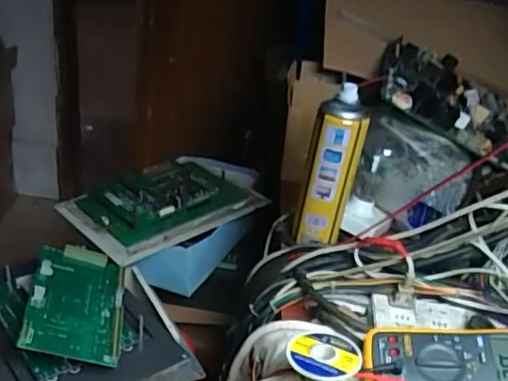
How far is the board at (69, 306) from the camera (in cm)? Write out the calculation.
Endpoints: (89, 249), (66, 359)
Real size ≈ 15.0 cm
Apparent size = √((89 − 66)² + (359 − 249)²) = 112 px
Focal length ≈ 580 px
Distance from the camera = focal length × real size / apparent size = 580 × 15.0 / 112 = 77.7 cm
